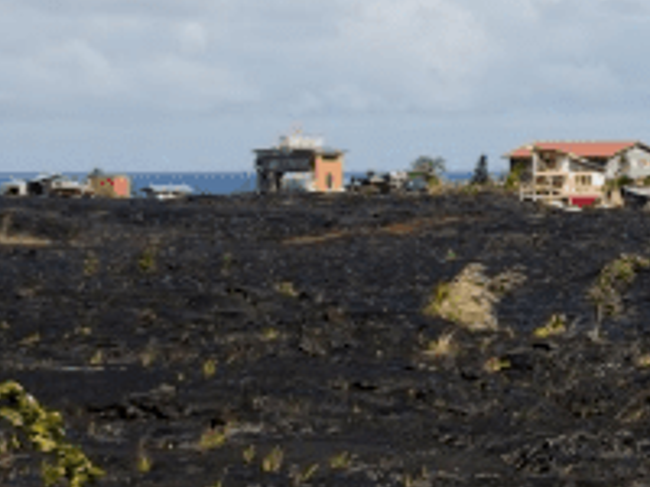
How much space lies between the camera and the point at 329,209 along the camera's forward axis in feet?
239

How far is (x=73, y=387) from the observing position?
24876 millimetres

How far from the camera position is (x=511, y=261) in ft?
159

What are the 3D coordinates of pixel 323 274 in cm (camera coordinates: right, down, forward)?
(0, 61, 4404)

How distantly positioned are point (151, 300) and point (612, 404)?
45.3 feet

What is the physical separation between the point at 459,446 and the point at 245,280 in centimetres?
2132

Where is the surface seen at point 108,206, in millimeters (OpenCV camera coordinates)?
(-6655, -1150, 72701)

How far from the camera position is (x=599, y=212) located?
242ft

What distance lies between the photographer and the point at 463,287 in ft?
105

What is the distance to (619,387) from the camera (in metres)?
23.8

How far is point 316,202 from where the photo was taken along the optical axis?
79.6 m

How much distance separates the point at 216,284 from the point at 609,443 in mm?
20898

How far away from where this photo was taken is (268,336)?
29392 mm

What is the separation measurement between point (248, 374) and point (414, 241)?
31.2 metres

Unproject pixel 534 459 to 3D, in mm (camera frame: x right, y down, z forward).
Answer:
(1839, 1918, 19559)

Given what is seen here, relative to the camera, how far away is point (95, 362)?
90.3 ft
